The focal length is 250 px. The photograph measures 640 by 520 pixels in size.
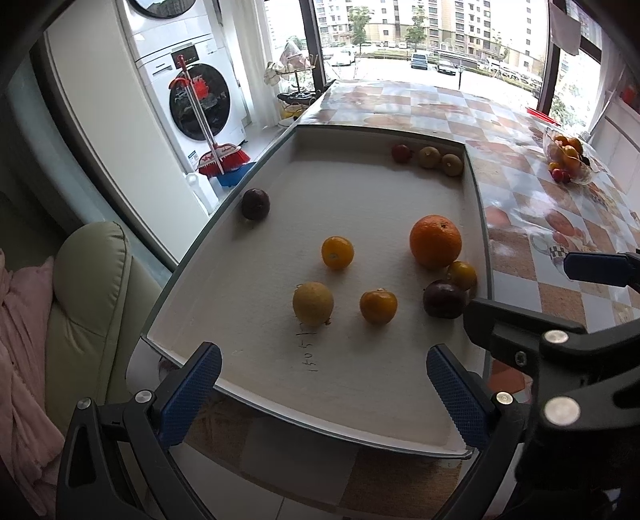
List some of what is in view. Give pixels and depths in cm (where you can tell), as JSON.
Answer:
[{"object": "washing machine", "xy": [217, 101], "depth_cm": 113.7}, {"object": "white tray", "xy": [360, 384], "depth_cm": 13.5}, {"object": "green sofa", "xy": [92, 288]}, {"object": "red broom", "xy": [224, 156], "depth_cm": 109.3}, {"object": "tan round fruit", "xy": [313, 303], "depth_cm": 14.3}, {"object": "dark plum", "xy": [445, 298], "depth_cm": 13.7}]

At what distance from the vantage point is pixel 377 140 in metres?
0.256

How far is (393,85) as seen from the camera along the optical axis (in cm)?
46.2

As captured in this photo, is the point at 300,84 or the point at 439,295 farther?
the point at 300,84

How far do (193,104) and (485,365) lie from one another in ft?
4.176

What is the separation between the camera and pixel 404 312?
0.516 ft

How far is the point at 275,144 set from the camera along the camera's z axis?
0.843 feet

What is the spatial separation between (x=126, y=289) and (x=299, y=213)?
1.455ft

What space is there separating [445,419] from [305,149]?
315mm

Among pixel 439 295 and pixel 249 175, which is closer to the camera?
pixel 439 295

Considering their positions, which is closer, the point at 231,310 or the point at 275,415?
the point at 275,415

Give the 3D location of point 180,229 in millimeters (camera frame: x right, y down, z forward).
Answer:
(-577, -181, 875)

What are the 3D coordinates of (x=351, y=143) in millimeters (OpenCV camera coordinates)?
(35, -159, 269)

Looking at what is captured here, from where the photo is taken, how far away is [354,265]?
0.183 meters

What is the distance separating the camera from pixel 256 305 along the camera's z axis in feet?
0.567

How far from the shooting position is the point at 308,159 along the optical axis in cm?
27.6

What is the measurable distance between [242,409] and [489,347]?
0.468 feet

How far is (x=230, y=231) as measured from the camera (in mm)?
206
